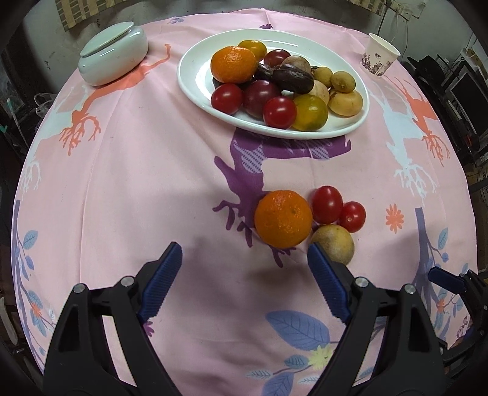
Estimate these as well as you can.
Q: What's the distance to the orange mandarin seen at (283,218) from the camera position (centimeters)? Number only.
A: 12.8
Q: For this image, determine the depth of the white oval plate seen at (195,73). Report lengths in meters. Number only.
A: 0.200
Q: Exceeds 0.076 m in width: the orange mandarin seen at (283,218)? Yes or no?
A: no
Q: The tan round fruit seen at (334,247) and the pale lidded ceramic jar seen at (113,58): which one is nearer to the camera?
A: tan round fruit
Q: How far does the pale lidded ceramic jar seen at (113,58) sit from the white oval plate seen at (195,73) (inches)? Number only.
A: 6.1
